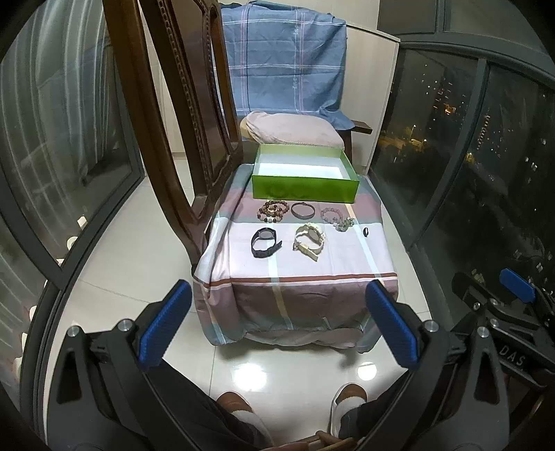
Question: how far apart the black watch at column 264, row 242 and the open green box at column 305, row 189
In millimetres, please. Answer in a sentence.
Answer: The actual distance between the black watch at column 264, row 242 and the open green box at column 305, row 189 is close to 179 millimetres.

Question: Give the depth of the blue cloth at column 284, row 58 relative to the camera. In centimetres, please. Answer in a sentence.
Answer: The depth of the blue cloth at column 284, row 58 is 98.9 centimetres.

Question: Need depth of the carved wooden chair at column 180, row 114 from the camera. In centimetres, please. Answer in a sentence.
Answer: The carved wooden chair at column 180, row 114 appears at a camera distance of 30.0 centimetres.

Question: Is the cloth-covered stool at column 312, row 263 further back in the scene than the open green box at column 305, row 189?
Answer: no

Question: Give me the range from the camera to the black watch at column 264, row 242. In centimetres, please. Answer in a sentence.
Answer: Measured from the camera, the black watch at column 264, row 242 is 44.3 centimetres away.

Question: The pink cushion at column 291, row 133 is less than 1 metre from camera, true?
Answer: yes

